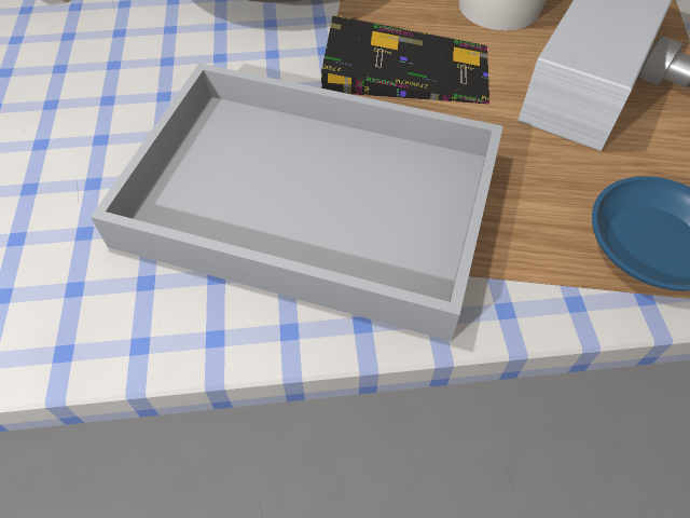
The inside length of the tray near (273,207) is 7.7 inches.
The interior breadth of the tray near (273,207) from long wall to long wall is 5.1 inches.
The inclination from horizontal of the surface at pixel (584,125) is 90 degrees.
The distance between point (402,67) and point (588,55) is 5.0 inches.
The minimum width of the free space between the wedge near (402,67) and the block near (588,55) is 0.9 inches.
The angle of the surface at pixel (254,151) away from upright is 90 degrees.
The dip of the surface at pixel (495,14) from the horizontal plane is 81 degrees.
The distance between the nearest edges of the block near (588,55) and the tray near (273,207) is 1.6 inches.
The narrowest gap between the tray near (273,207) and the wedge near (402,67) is 1.1 inches.
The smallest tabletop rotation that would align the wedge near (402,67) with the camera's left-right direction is 6 degrees.
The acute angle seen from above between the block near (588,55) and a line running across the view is 60 degrees.
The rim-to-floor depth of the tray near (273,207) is 0.9 inches.
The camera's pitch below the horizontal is 56 degrees.
